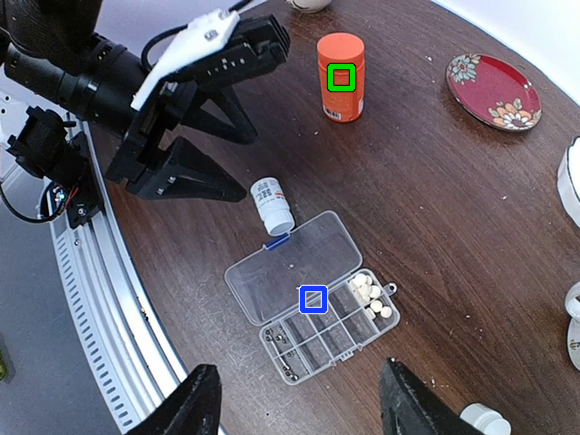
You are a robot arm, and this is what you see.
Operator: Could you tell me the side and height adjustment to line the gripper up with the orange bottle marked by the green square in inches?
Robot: Right by 1.9 in / up by 3.9 in
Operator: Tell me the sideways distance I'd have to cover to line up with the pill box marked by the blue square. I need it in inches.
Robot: Right by 0.6 in
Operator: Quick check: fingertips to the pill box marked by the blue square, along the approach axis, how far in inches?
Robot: Approximately 7.0 in
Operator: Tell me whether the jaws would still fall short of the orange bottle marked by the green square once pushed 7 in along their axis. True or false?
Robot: True
